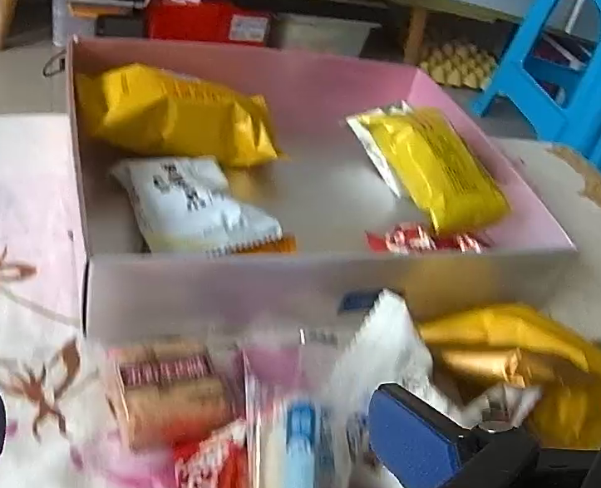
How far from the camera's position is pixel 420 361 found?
220 millimetres

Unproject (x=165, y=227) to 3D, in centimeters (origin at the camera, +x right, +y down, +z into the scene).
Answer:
(-6.1, -0.8, 27.5)

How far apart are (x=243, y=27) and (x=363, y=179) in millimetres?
839

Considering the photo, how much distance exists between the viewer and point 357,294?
0.271 m

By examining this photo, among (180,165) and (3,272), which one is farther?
(180,165)

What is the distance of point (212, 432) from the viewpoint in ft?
0.718

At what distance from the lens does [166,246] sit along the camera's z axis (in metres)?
0.270

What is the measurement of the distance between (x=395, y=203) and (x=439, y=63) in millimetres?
1130

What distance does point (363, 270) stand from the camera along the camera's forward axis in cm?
26.1

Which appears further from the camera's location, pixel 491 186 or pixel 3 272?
pixel 491 186

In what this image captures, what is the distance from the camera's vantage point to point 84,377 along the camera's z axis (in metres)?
0.232

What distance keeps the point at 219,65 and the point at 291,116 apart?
65 millimetres

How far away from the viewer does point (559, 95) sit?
1340 millimetres

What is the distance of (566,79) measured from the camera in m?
1.368

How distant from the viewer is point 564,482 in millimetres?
87

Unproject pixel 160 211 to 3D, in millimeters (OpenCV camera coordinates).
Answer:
(-64, -15, 280)

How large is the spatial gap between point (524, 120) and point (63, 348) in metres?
1.343

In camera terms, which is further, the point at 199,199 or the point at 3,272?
the point at 199,199

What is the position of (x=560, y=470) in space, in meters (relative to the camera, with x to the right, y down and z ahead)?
(0.042, 0.035, 0.087)

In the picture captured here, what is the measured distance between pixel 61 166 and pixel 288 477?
226mm

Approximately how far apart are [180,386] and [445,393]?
9.5cm

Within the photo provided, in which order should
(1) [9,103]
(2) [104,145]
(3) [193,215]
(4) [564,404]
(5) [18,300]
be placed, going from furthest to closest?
(1) [9,103]
(2) [104,145]
(3) [193,215]
(5) [18,300]
(4) [564,404]

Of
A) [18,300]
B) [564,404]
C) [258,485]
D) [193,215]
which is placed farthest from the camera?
[193,215]
